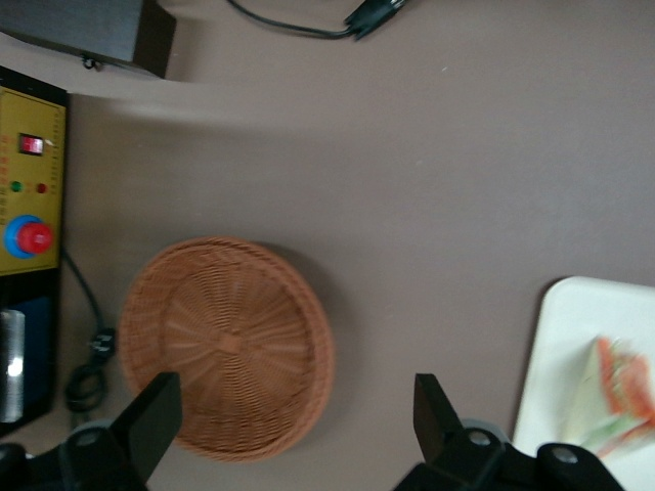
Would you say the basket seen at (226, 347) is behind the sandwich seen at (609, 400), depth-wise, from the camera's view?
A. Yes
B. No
A
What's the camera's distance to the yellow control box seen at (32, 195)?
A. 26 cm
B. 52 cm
B
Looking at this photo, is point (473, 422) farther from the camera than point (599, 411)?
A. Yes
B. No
A
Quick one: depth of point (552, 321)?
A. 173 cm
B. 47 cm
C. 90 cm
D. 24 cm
B
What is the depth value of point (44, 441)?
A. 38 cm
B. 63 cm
B
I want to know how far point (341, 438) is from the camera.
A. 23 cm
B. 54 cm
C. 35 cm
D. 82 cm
B
